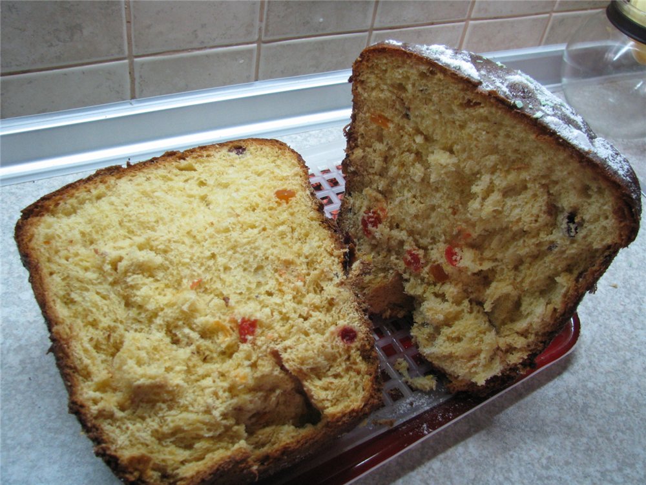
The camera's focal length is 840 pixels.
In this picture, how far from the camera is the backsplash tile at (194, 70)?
Looks like 66.7 cm.
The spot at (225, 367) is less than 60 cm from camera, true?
yes
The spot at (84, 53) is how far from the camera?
The depth is 60.8 cm.
